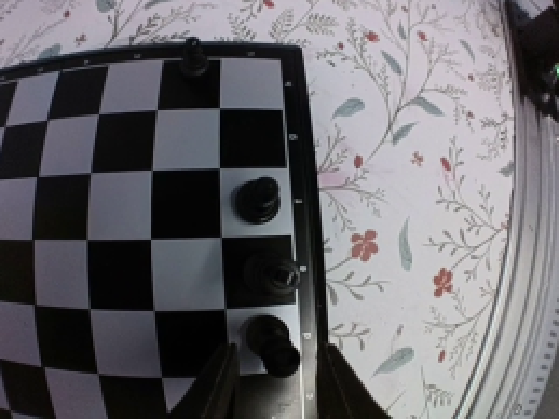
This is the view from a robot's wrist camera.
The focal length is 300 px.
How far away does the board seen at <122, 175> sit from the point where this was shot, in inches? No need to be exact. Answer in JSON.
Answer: {"result_in": 5}
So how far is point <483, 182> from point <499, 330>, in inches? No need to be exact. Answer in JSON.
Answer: {"result_in": 4}
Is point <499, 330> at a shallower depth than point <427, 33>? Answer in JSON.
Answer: {"result": true}
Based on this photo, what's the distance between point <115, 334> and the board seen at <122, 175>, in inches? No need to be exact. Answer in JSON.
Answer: {"result_in": 3}
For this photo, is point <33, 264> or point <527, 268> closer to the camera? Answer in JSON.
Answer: {"result": "point <33, 264>"}
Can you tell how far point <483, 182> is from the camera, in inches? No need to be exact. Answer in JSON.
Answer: {"result_in": 7}
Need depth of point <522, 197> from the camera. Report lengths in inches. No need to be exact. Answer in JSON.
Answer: {"result_in": 8}
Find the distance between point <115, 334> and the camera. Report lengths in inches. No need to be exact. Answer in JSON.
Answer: {"result_in": 4}
